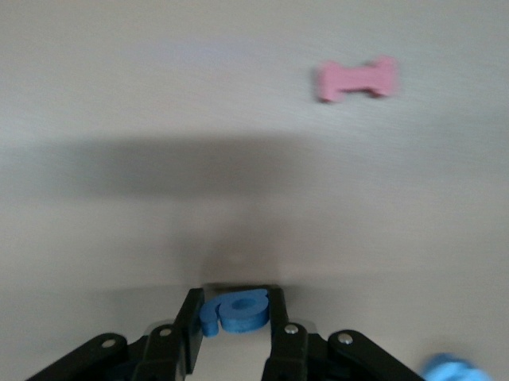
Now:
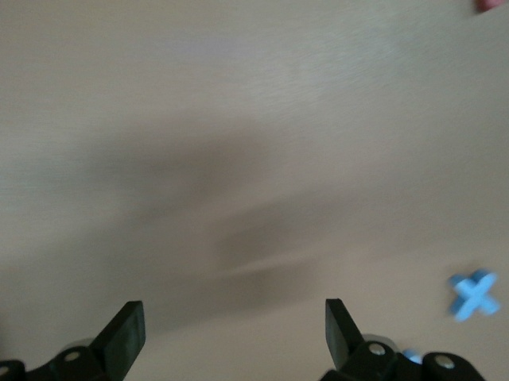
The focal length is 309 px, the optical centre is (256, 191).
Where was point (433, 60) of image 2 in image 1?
[213, 142]
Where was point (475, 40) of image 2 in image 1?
[269, 135]
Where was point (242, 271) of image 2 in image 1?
out of view
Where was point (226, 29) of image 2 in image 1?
out of view
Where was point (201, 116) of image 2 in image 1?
out of view
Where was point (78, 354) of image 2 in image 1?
on the gripper
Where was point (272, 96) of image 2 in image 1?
[11, 121]
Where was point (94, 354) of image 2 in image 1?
on the gripper
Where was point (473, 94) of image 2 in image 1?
[258, 198]
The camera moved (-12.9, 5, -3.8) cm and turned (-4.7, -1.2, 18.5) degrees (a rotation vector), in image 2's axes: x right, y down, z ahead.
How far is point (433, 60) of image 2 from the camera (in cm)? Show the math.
In image 1: (213, 142)
Lens distortion: small
With the camera's turn undone = (213, 142) rotated by (4.7, 1.2, -18.5) degrees = (201, 132)
Parallax in x = 201 - 433 = -232 px
Pixels from centre = 201 - 256 = -55 px
Depth = (focal length · move right - pixels from centre · move ahead) / parallax = (309 · (-12.9) - (-55) · (-3.8)) / (-232) = (-3986.1 - 209) / (-232) = -4195.1 / (-232) = 18.1 cm
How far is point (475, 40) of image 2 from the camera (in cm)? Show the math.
In image 1: (269, 135)
Lens distortion: small
With the camera's turn undone = (269, 135) rotated by (4.7, 1.2, -18.5) degrees = (253, 106)
Parallax in x = 253 - 475 = -222 px
Pixels from centre = 253 - 256 = -3 px
Depth = (focal length · move right - pixels from centre · move ahead) / parallax = (309 · (-12.9) - (-3) · (-3.8)) / (-222) = (-3986.1 - 11.4) / (-222) = -3997.5 / (-222) = 18.0 cm
